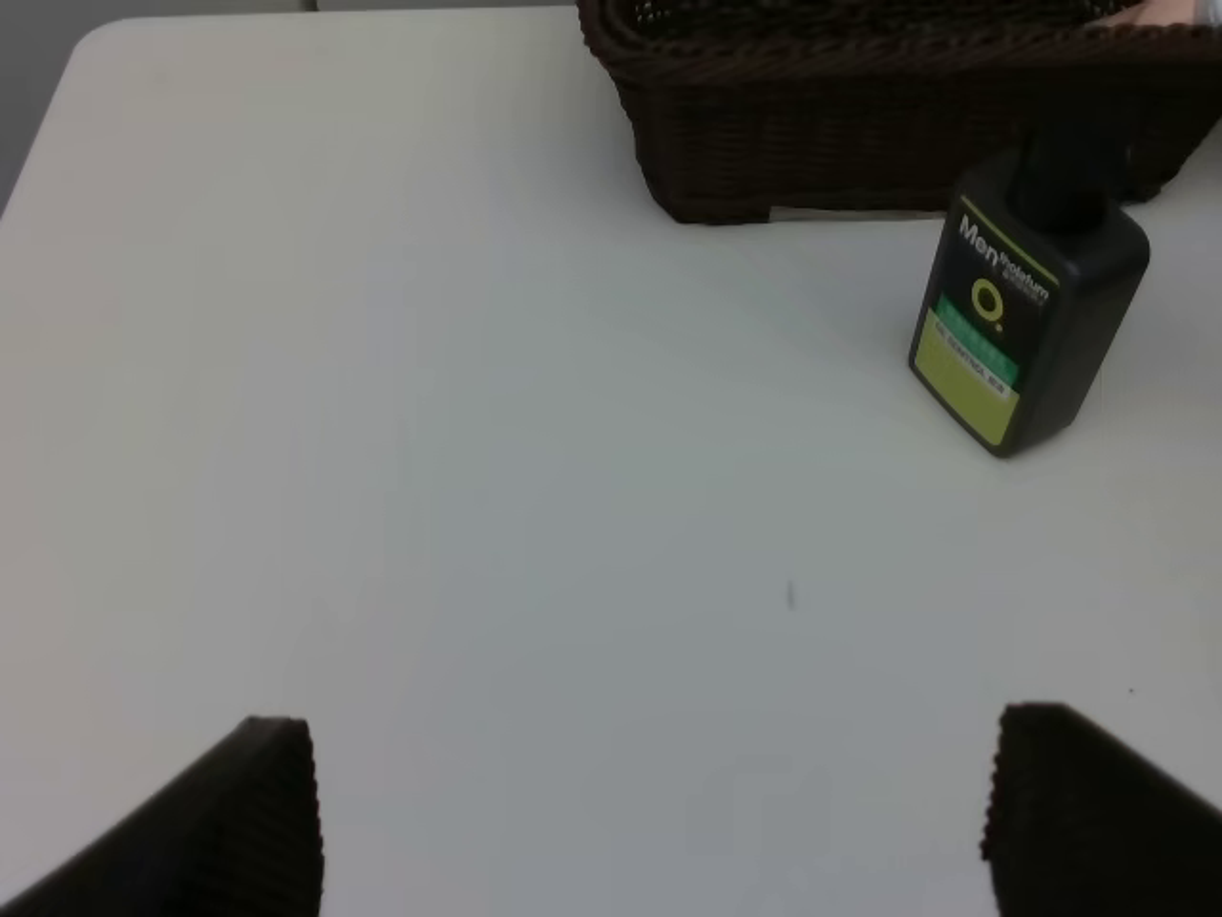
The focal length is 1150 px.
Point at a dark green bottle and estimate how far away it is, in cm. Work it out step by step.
Location: (1041, 262)
Edge pixels: (940, 244), (1117, 326)
Apparent span = sqrt((1117 - 940)^2 + (326 - 244)^2) = 195 px
Real span: about 6.4 cm
Depth = focal length * real span / apparent span = 1150 * 6.4 / 195 = 37.7 cm
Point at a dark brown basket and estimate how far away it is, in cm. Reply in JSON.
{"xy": [760, 104], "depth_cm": 45.8}
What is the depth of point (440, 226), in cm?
52.4
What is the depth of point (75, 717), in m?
0.375
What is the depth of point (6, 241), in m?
0.516
